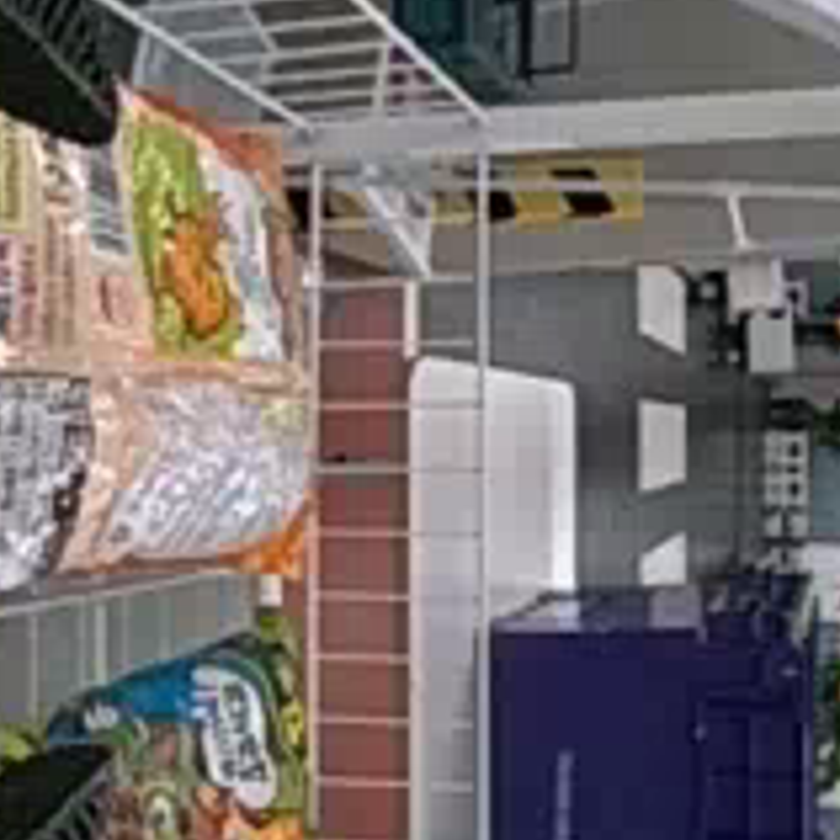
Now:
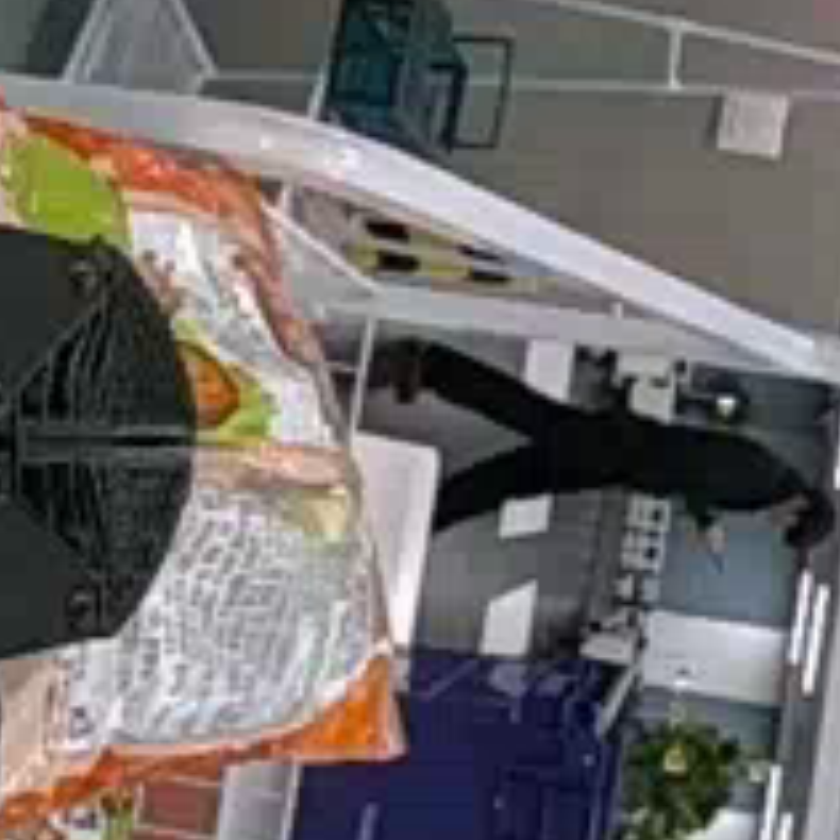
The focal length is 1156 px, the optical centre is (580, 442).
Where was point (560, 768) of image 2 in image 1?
[760, 686]
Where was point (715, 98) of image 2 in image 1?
out of view
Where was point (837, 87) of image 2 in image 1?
out of view
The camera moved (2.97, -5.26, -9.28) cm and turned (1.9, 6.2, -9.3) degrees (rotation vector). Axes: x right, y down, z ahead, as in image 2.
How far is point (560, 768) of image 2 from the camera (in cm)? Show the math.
In image 1: (760, 686)
Lens distortion: small
Corrected for the turn = (760, 686) rotated by (-1.9, -6.2, 9.3) degrees = (590, 740)
Parallax in x = 590 - 560 = 30 px
Pixels from centre = 590 - 580 = 10 px
Depth = (focal length * move right - pixels from centre * move ahead) / parallax = (1156 * 2.97 - 10 * (-9.28)) / 30 = (3433.32 - (-92.8)) / 30 = 3526.12 / 30 = 117.5 cm
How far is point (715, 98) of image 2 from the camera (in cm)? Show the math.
In image 1: out of view, so can't triangulate
Depth: about 223.7 cm
